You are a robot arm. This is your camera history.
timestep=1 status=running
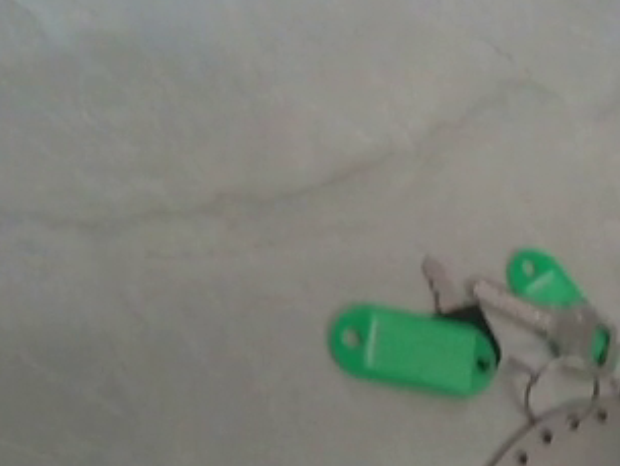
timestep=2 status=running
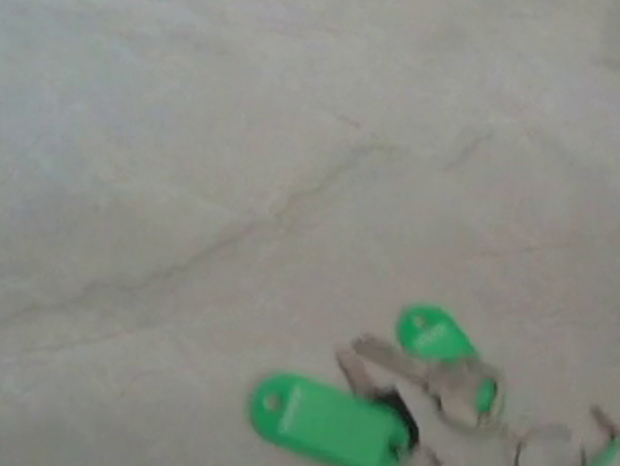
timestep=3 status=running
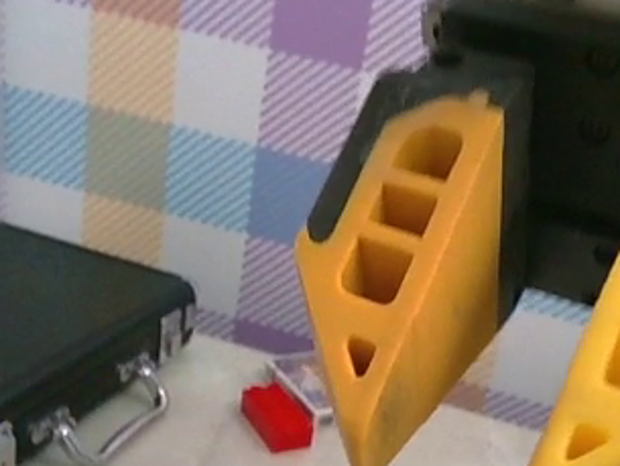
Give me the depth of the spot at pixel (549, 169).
around 160 mm
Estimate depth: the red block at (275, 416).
around 597 mm
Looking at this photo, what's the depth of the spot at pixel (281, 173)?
around 771 mm
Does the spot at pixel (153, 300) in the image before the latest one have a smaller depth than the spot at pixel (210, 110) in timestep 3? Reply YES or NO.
YES
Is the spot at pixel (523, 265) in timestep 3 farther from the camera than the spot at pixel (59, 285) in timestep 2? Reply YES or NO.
NO
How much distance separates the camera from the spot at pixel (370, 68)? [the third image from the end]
around 279 mm
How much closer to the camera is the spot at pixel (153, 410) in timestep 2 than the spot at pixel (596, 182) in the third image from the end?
59 mm
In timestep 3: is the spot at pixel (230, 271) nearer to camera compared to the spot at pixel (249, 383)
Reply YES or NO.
NO
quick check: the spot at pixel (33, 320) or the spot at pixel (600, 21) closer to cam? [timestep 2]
the spot at pixel (33, 320)
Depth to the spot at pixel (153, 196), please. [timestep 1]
around 229 mm
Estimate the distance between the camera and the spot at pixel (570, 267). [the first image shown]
around 263 mm
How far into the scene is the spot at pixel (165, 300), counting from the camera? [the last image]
around 655 mm
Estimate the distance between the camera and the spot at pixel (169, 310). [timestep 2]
around 251 mm
